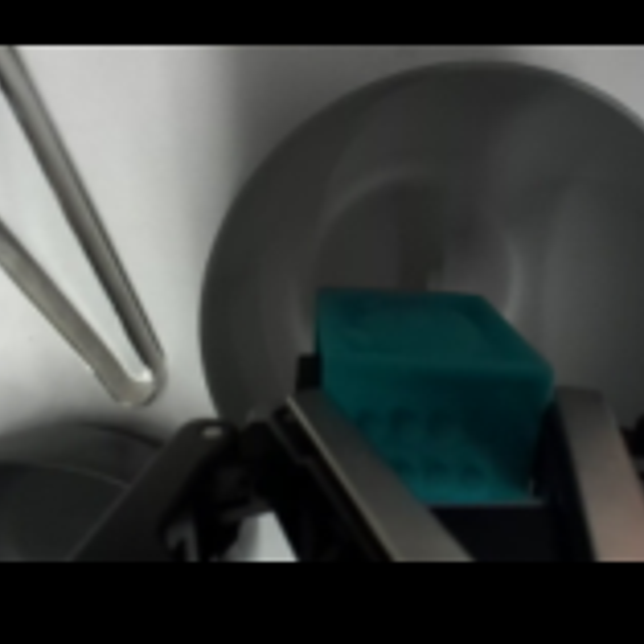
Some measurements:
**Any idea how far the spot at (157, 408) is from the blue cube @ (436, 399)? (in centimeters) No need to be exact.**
17 cm

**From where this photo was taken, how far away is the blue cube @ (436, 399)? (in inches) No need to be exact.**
5 in

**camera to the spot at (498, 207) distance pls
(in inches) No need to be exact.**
8 in

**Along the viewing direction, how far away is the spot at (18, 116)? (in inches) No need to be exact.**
7 in

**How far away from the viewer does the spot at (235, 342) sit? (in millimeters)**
187 mm

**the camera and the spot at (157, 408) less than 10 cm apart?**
nope

